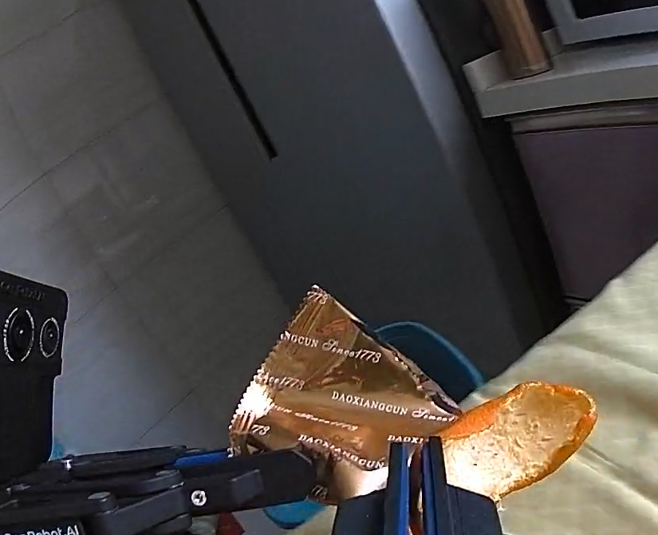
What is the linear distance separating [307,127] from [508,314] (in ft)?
1.578

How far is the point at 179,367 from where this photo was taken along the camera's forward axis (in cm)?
143.4

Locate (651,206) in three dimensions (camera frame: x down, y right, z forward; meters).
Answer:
(-0.090, 0.396, 0.515)

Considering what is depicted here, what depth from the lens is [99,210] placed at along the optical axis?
1.295m

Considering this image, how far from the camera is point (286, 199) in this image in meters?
1.117

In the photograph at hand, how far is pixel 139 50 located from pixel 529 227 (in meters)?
1.215

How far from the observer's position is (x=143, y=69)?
1.309 metres

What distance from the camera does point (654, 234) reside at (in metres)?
0.531

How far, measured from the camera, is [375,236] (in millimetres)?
919

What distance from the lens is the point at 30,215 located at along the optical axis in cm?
119.8

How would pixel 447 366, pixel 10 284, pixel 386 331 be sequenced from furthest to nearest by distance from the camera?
pixel 386 331 > pixel 447 366 > pixel 10 284

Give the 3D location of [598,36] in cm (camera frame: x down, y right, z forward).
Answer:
(-37.5, 39.1, 61.3)

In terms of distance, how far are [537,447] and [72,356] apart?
1420 mm

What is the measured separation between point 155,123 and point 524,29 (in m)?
1.094

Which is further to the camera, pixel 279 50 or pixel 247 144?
pixel 247 144

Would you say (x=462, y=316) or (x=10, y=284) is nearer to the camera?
(x=10, y=284)

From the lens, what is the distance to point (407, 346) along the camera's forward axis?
463mm

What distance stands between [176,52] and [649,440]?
1.252 meters

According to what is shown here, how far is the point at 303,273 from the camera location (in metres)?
1.304

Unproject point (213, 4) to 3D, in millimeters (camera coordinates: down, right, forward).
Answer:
(-526, -246, 861)

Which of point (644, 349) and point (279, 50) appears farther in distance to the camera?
point (279, 50)

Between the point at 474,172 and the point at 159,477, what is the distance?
2.062 feet

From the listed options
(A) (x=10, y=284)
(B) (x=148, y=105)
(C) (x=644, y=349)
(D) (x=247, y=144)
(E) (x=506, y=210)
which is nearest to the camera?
(A) (x=10, y=284)
